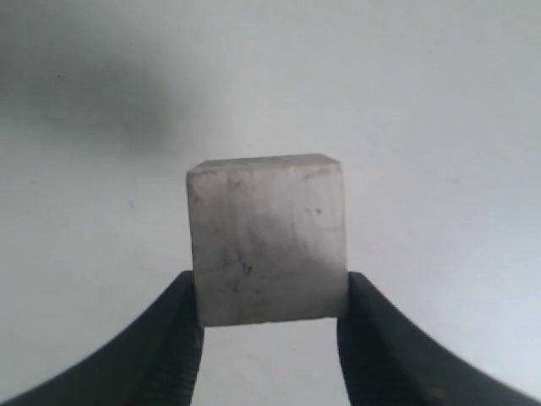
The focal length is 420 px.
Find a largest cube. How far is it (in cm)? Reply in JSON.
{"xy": [267, 227], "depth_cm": 9.5}
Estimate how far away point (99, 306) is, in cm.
19.3
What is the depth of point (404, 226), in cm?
19.5
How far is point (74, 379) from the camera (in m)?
0.07
